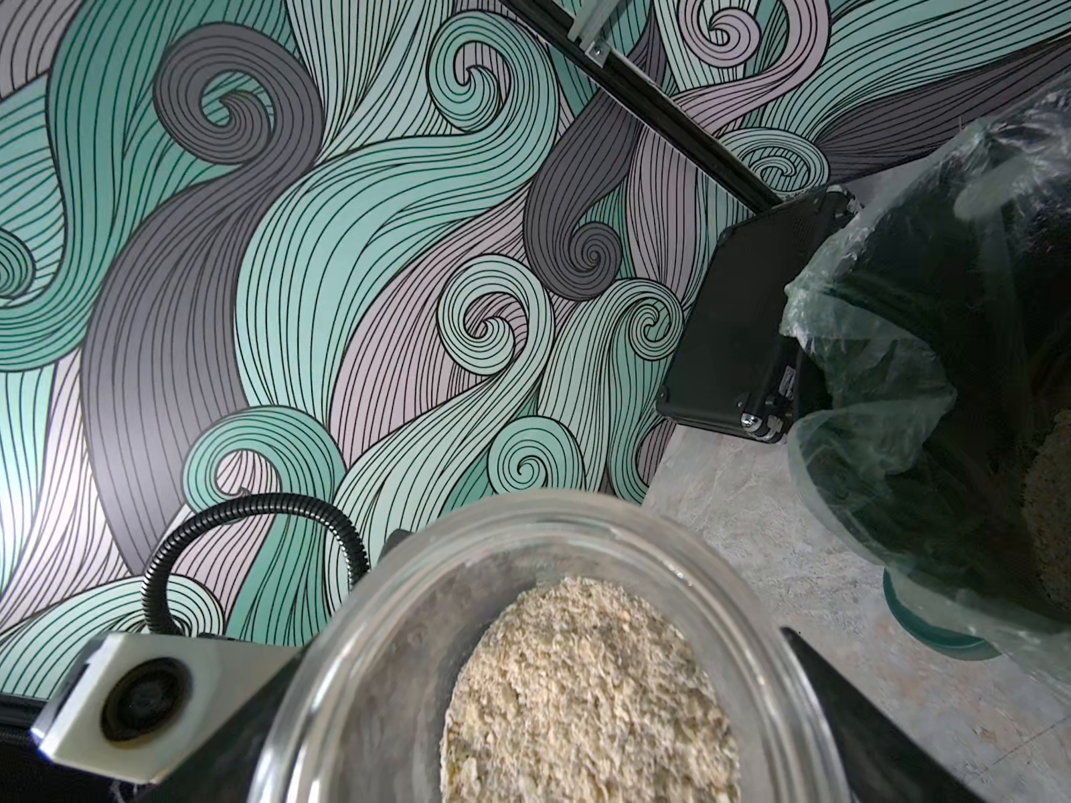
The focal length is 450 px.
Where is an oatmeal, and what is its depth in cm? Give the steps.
Location: (588, 694)
Edge pixels: (454, 689), (712, 689)
Apparent size = 712 - 454 = 258 px
True size ≈ 4.5 cm
Distance = focal length · true size / apparent size = 450 · 4.5 / 258 = 7.8 cm
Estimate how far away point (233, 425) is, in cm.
57.8
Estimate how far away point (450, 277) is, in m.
0.636
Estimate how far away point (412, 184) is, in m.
0.605
